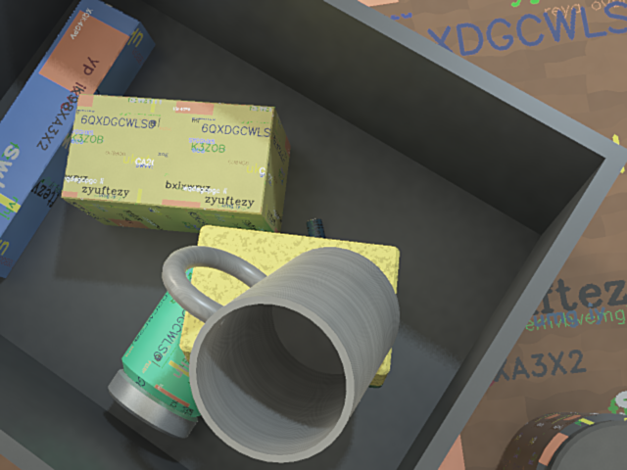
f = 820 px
- camera range to the box at pixel (177, 164): 48 centimeters
- d(the box at pixel (177, 164), the mug at pixel (281, 353)): 14 centimeters
- the mug at pixel (281, 353) distance from viewpoint: 41 centimeters
- the spot at pixel (332, 424) ↔ the spot at pixel (304, 320) distance: 9 centimeters
- the spot at pixel (192, 236) distance from lens: 55 centimeters
